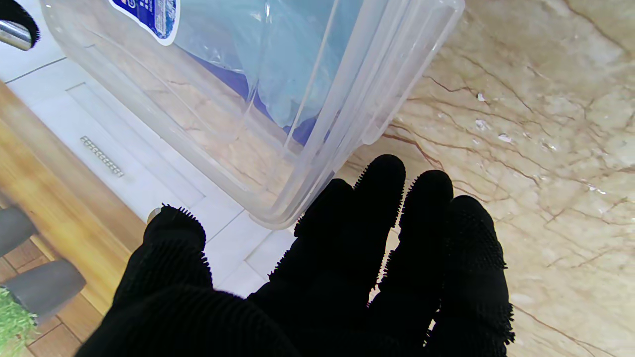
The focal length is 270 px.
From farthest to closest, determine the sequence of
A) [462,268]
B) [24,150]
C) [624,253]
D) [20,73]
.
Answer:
[20,73], [24,150], [624,253], [462,268]

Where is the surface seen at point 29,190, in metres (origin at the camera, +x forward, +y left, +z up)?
(0.309, 0.326, -0.003)

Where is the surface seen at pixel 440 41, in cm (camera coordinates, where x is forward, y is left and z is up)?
(13.7, -6.6, 7.4)

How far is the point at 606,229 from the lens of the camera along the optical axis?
143 mm

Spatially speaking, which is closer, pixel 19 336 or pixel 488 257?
pixel 488 257

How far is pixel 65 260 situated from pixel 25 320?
0.200 ft

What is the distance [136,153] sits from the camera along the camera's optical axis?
371mm

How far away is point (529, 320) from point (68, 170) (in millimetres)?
507

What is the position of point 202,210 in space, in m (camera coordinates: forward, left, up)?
(0.365, 0.145, -0.031)

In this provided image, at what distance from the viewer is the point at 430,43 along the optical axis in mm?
138

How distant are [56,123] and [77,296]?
0.24 m

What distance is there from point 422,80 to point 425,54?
0.02m

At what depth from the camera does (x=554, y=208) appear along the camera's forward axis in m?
0.15

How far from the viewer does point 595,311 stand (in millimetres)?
172

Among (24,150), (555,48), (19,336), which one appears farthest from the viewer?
(24,150)

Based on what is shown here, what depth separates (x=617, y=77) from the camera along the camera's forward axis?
0.11 m

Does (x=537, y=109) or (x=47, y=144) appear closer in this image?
(x=537, y=109)

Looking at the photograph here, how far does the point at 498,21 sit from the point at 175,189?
37.1 cm

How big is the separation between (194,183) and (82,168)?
136mm

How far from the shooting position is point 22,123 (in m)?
0.34

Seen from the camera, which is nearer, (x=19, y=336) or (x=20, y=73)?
(x=19, y=336)

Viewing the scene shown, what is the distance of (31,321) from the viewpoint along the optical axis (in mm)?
247

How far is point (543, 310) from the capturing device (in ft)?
0.64
